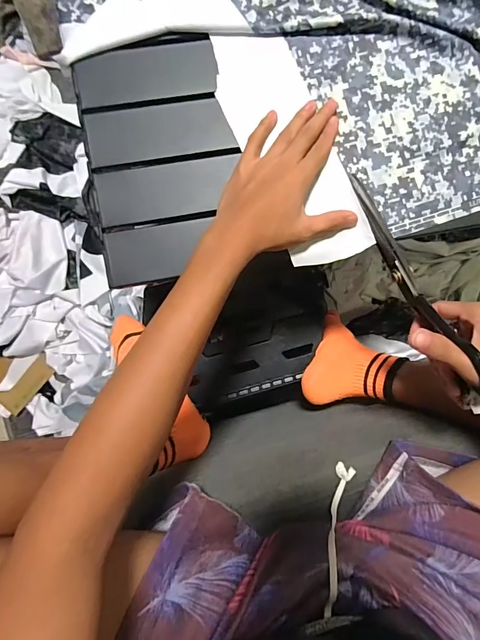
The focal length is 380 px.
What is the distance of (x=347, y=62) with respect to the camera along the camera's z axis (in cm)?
36.9

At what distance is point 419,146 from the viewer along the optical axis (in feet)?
1.200

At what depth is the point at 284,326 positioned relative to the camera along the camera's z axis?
1.950ft

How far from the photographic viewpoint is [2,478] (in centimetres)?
33.3

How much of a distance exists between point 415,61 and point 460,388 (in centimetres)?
33.3

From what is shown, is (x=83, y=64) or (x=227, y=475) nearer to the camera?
(x=83, y=64)

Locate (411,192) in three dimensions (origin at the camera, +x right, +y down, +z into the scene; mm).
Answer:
(178, -130, 367)

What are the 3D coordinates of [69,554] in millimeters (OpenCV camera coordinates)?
(-96, 136, 246)

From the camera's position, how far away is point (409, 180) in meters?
0.368

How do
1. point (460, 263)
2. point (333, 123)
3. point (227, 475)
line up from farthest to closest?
1. point (460, 263)
2. point (227, 475)
3. point (333, 123)

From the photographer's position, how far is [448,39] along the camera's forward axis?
1.168 feet

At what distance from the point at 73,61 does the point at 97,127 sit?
0.064m

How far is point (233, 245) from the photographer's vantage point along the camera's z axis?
32.7 cm

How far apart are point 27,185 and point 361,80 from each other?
0.651 m

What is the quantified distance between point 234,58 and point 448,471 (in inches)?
19.56

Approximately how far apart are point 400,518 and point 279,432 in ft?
0.681

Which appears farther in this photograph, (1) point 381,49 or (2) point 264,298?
(2) point 264,298

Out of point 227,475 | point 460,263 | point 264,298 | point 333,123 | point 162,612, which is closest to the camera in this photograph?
point 162,612

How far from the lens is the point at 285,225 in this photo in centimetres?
33.7

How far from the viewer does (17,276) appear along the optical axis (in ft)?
2.535

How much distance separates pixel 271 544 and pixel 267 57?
48.6 cm

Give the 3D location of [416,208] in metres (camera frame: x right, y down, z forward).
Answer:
(0.183, -0.114, 0.367)
